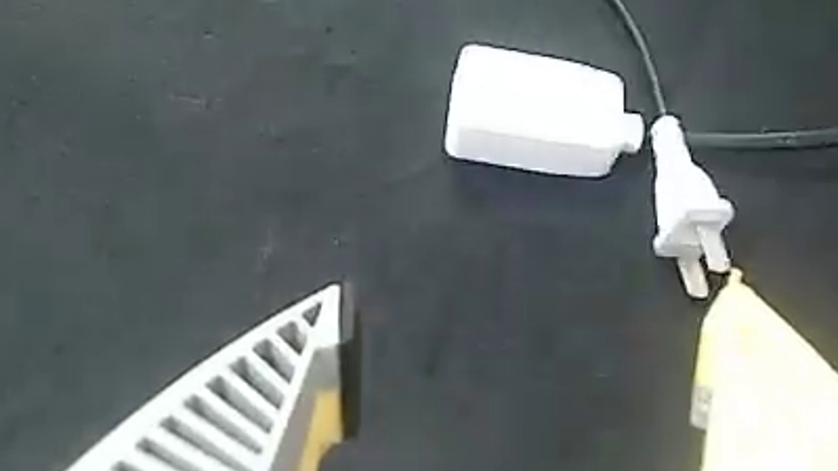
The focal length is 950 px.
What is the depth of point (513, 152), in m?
0.272
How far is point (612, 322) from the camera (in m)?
0.258
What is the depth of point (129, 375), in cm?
24.9
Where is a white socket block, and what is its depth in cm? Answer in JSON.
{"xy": [538, 114], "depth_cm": 26.7}
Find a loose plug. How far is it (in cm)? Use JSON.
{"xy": [689, 228], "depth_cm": 25.5}
